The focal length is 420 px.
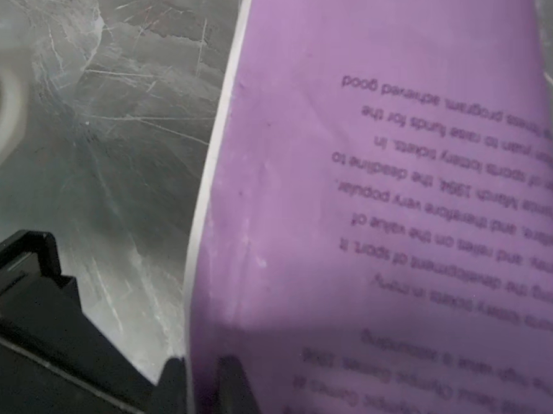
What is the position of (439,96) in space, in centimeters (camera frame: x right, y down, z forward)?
(4.2, -2.8, 11.8)

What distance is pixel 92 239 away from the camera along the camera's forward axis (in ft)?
0.971

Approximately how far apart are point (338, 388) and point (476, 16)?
100mm

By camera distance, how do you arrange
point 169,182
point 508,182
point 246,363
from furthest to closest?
point 169,182
point 508,182
point 246,363

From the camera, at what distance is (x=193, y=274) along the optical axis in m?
0.096

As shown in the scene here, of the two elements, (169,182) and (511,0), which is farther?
(169,182)

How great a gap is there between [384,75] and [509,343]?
64mm

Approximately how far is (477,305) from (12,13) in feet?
1.393

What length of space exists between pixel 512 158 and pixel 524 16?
0.139ft

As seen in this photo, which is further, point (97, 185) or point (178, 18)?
point (178, 18)

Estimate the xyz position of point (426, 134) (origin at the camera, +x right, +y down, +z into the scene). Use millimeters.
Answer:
(37, -18, 115)

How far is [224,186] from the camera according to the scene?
3.99 inches

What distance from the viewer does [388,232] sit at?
0.106 meters

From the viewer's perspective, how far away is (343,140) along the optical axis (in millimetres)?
109

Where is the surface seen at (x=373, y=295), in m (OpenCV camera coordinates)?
(0.020, 0.017, 0.102)

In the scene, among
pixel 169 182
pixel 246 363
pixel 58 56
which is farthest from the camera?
pixel 58 56

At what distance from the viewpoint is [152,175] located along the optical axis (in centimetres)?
30.5

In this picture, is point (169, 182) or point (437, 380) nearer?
point (437, 380)

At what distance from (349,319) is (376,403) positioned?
1.6 cm

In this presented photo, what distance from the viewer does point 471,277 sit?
109mm

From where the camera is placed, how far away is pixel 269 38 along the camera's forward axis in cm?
11.3

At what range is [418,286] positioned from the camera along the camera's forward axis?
0.346 feet

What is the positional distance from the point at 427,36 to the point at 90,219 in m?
0.259
